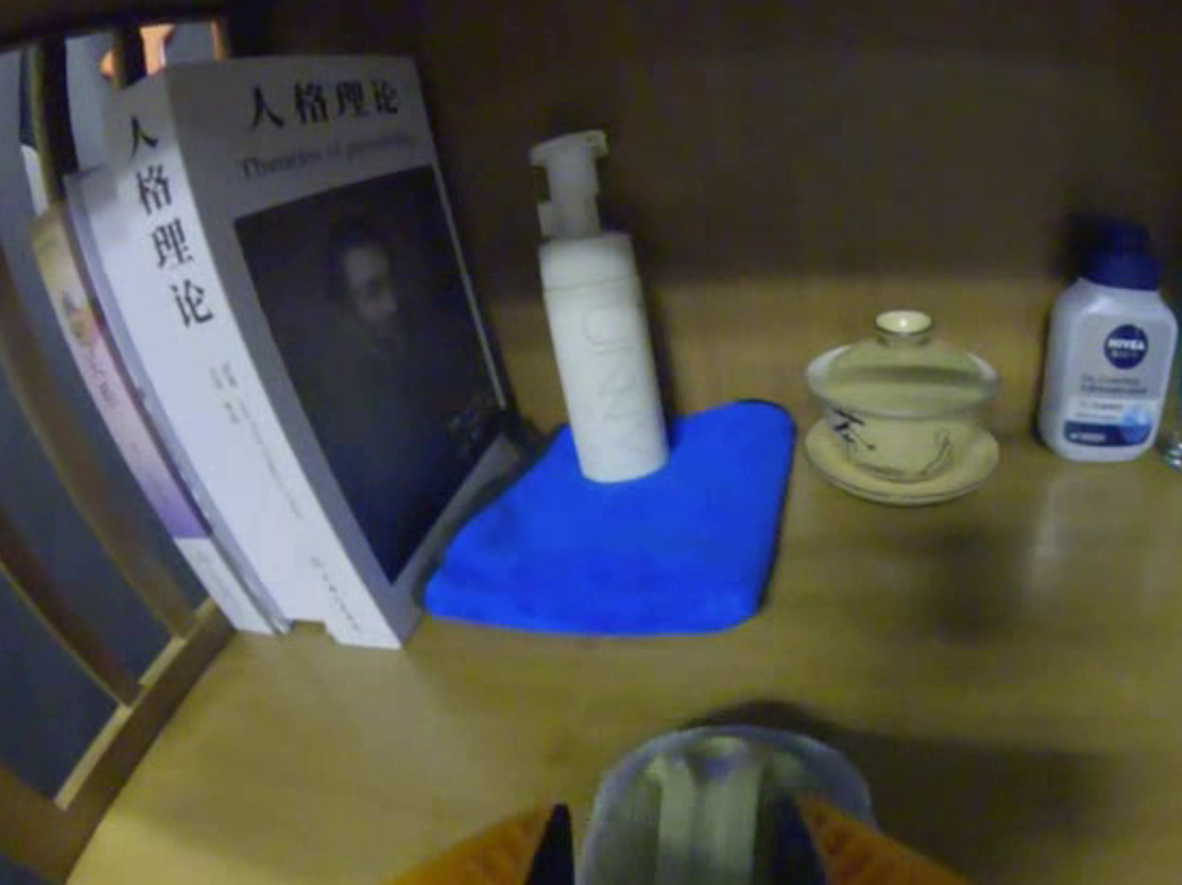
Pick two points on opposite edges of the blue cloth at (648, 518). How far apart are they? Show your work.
Physical size ~ 12.6 cm
Edge pixels: (473, 518), (779, 518)
Apparent size = 779 - 473 = 306 px
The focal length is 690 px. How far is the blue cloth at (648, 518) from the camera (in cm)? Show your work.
Distance = focal length * physical size / apparent size = 690 * 12.6 / 306 = 28.4 cm
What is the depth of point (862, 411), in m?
0.262
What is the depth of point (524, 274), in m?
0.314
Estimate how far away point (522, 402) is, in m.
0.368
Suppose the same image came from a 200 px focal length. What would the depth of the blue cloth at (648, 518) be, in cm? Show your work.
Distance = focal length * physical size / apparent size = 200 * 12.6 / 306 = 8.2 cm
